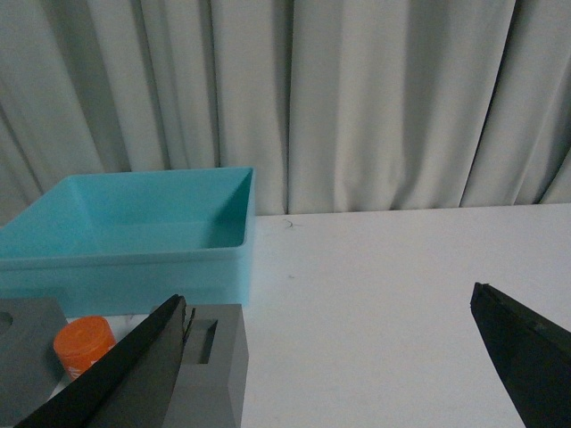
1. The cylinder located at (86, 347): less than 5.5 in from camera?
Nope
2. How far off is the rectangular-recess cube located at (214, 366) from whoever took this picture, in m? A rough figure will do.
~0.29 m
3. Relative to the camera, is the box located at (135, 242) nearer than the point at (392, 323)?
Nope
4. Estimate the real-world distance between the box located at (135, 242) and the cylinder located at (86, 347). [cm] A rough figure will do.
~30 cm
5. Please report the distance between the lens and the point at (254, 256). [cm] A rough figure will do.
~55 cm
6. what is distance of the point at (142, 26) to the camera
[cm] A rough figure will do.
~49 cm
